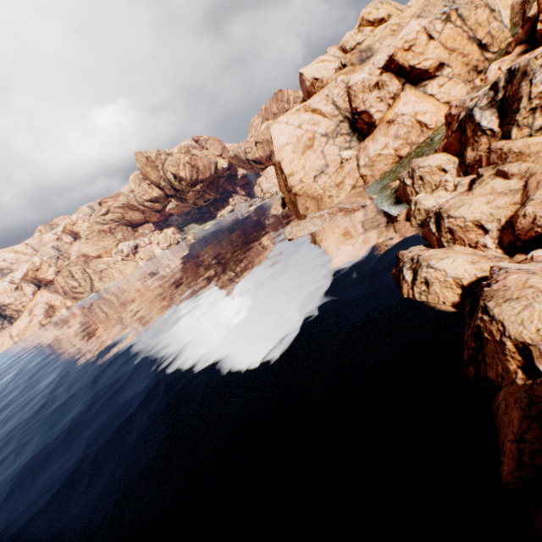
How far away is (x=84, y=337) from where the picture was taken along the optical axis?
56.7 metres

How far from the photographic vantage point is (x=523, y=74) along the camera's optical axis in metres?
20.0

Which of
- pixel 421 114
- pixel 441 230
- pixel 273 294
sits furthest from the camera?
pixel 421 114

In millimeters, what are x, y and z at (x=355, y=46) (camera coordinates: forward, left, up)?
(66188, -20580, 54915)

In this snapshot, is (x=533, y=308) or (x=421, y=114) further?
(x=421, y=114)

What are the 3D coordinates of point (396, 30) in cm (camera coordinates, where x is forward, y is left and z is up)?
(5450, -2529, 4845)

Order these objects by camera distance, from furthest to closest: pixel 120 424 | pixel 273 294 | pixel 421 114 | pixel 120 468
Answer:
pixel 421 114 → pixel 273 294 → pixel 120 424 → pixel 120 468

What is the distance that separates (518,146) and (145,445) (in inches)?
1318

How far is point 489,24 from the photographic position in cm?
4572

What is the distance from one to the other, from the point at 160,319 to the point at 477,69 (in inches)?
2693

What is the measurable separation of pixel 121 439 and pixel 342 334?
1807 centimetres

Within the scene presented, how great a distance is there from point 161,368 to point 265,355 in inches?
503

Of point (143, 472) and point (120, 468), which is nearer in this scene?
point (143, 472)

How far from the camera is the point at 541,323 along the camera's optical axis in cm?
848

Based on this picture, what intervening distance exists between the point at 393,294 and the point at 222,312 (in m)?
19.5

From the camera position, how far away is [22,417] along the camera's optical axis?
33844mm

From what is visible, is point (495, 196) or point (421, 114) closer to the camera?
point (495, 196)

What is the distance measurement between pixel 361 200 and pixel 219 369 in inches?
1406

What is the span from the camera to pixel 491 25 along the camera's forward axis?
45.8 metres

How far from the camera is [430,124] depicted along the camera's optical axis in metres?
44.9

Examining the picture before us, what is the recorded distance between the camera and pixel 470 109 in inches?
958

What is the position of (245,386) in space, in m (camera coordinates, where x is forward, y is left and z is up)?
(18.61, 1.77, -7.94)

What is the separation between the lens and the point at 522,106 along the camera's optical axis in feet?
64.5
